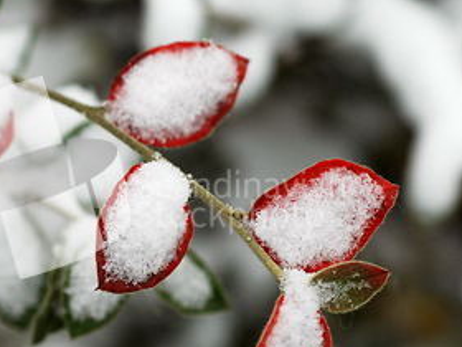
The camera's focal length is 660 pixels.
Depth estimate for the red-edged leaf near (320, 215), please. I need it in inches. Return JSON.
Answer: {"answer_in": 5.3}
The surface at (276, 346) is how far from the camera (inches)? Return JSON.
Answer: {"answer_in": 5.1}
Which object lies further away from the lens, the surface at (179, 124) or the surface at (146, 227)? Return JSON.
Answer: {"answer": "surface at (179, 124)"}
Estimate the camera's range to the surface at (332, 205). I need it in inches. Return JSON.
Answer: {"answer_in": 5.2}
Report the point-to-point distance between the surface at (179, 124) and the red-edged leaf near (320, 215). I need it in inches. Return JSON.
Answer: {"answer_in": 1.5}
